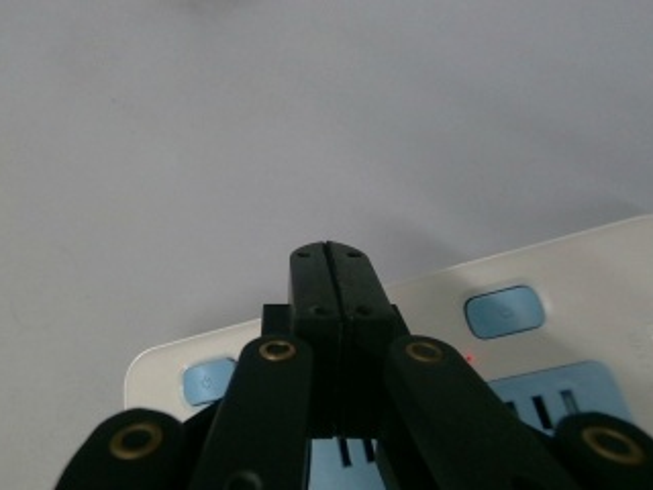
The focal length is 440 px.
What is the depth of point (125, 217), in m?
0.20
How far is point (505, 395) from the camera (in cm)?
10.3
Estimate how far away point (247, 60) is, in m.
0.20
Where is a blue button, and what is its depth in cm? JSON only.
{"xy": [503, 311], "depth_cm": 11.0}
